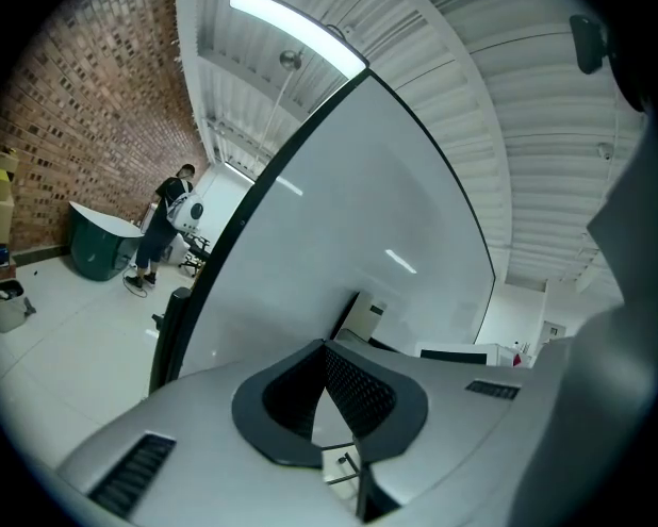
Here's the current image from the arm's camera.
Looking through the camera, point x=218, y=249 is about 17.8 cm away.
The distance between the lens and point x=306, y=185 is 21.6 cm.
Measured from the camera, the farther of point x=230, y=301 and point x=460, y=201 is point x=460, y=201.
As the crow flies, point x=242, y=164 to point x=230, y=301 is 498.5 cm.
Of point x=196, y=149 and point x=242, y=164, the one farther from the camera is point x=242, y=164.
